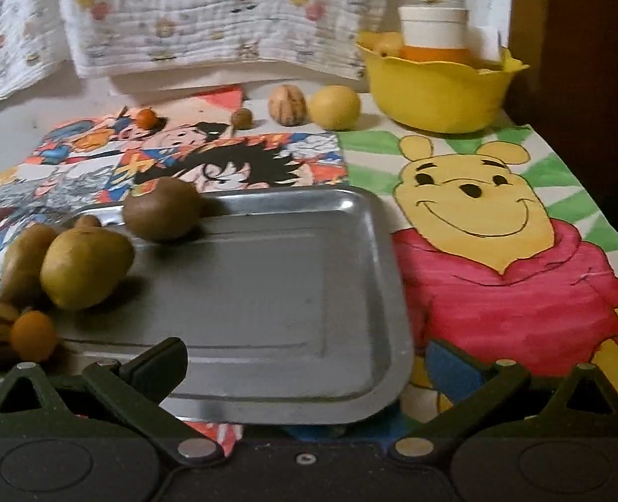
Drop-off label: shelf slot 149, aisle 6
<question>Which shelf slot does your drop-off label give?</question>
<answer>The label gives shelf slot 149.</answer>
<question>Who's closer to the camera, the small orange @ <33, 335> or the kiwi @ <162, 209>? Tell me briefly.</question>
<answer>Looks like the small orange.</answer>
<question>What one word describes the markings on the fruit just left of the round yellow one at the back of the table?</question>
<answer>Striped</answer>
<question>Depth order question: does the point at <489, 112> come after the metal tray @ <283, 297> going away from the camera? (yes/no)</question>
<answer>Yes.</answer>
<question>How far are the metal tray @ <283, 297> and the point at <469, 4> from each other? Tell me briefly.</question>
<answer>20.4 inches</answer>
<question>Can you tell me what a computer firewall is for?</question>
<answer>Blocking unwanted network traffic</answer>
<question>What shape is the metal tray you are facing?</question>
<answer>Rectangular with rounded corners</answer>
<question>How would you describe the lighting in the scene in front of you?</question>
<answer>Dim indoor light</answer>
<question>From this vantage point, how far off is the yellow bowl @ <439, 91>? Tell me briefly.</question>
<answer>The yellow bowl @ <439, 91> sits about 13.7 inches away.</answer>
